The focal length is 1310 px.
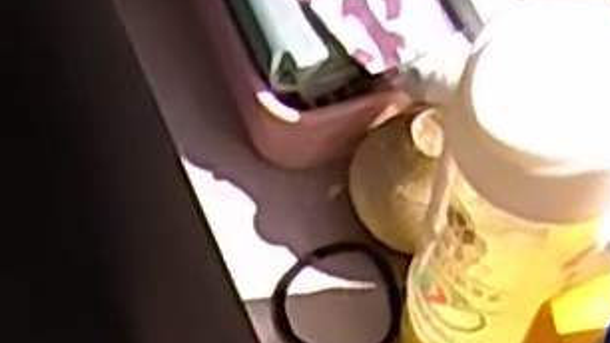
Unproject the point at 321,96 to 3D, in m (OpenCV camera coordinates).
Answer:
(0.007, -0.032, 0.552)

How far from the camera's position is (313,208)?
0.564 meters

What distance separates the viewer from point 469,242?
405mm

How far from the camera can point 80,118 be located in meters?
1.130

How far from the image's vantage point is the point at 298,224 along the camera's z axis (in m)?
0.561

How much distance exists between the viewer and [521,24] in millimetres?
364

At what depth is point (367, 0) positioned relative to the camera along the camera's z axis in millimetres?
541

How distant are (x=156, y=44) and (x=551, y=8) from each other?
0.260m

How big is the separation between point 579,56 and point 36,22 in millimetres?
780

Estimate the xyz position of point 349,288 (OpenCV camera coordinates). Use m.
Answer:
(0.019, 0.049, 0.550)

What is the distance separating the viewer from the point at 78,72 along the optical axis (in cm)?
110.8

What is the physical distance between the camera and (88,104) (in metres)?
1.122

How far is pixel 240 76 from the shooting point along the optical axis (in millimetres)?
564

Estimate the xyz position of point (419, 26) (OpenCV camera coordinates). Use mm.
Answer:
(47, -60, 538)

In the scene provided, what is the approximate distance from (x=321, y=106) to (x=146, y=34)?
0.094 metres

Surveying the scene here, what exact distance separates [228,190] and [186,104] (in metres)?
0.044

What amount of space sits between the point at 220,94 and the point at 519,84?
0.236 meters

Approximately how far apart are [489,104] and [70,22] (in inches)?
30.16
